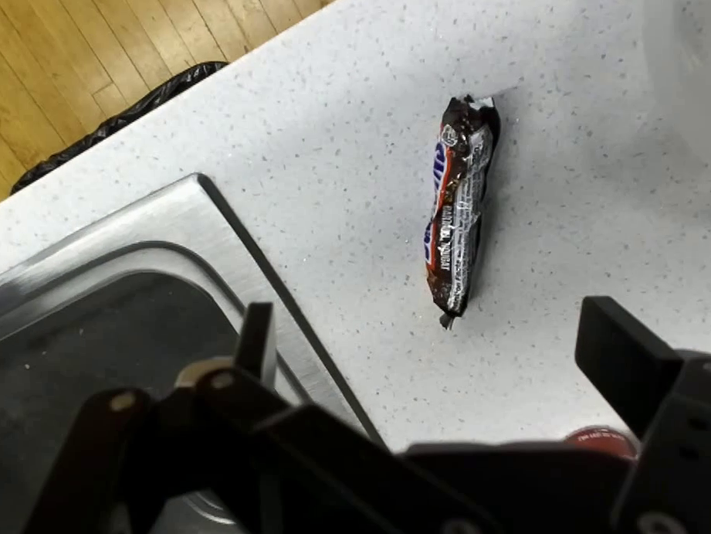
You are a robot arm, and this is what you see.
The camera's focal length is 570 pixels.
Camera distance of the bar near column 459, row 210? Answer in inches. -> About 12.9 in from the camera.
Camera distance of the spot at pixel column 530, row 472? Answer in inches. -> About 3.7 in from the camera.
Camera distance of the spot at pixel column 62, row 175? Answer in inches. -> About 13.6 in from the camera.
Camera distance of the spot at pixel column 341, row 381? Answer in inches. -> About 15.7 in from the camera.
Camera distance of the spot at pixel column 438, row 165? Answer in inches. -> About 12.8 in from the camera.
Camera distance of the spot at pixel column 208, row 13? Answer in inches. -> About 44.2 in from the camera.
